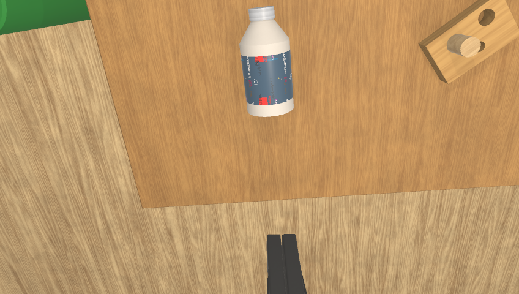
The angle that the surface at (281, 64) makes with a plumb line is 53°.
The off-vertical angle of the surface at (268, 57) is 83°.
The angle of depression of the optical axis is 65°.
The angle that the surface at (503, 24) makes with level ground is 0°.
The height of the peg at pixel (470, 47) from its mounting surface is 3.2 centimeters.
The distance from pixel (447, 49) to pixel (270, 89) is 22.6 centimeters.
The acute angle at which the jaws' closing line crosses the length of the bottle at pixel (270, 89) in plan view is 84°.
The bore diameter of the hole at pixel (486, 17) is 1.9 centimeters.
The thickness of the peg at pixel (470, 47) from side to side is 2.2 centimeters.
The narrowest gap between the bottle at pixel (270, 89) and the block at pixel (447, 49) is 16.7 centimeters.
